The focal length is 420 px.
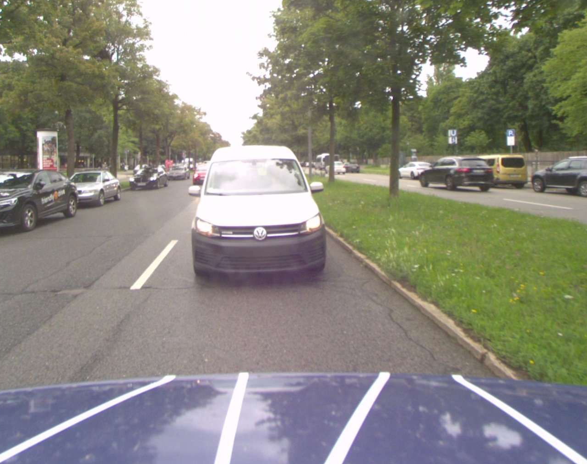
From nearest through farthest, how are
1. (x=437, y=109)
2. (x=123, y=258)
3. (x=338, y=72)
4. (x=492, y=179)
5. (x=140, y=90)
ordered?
1. (x=123, y=258)
2. (x=338, y=72)
3. (x=492, y=179)
4. (x=140, y=90)
5. (x=437, y=109)

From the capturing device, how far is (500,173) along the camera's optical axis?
18824 millimetres

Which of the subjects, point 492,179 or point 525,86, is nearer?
point 492,179

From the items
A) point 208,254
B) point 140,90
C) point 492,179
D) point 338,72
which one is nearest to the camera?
point 208,254

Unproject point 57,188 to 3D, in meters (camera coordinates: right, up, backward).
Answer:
(-6.95, 1.21, -11.40)

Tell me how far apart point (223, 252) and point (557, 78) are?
1954 inches

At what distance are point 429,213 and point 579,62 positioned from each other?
34494 mm

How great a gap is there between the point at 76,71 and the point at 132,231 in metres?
14.9

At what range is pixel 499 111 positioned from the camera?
192ft

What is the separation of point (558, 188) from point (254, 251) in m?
19.5

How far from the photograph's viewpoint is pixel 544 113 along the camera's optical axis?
55.3 meters

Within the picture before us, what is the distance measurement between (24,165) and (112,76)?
45.3 metres

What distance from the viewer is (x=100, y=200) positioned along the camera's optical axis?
1521 centimetres

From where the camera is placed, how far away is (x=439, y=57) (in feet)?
36.6

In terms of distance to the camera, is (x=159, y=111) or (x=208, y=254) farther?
(x=159, y=111)

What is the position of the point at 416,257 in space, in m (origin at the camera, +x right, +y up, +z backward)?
(1.67, -0.31, -6.21)

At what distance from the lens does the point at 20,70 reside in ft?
58.6

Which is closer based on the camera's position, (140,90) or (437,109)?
(140,90)

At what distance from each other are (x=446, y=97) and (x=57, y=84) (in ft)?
239

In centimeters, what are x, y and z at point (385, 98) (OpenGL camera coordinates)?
(235, 353, -1093)

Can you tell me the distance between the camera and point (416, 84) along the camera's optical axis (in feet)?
39.6

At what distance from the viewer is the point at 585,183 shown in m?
18.5

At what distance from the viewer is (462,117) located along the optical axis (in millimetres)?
68971
